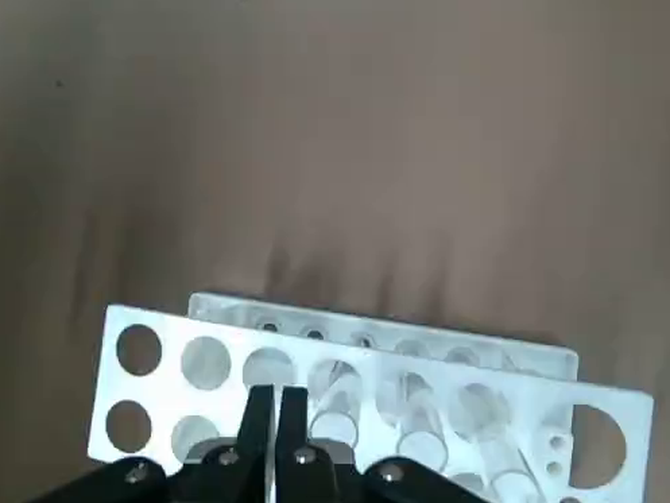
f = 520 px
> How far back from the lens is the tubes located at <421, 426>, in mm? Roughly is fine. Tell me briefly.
206 mm from the camera.
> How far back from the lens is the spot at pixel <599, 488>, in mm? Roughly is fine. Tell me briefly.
199 mm from the camera.
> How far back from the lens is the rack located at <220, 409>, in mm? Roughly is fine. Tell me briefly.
225 mm from the camera.
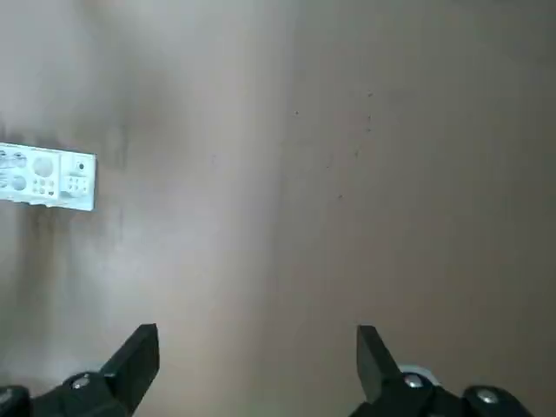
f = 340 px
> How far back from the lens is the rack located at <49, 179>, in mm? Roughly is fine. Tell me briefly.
500 mm from the camera.
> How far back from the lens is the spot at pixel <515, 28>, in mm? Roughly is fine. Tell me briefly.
517 mm from the camera.
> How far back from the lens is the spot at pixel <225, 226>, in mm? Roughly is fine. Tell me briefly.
586 mm from the camera.
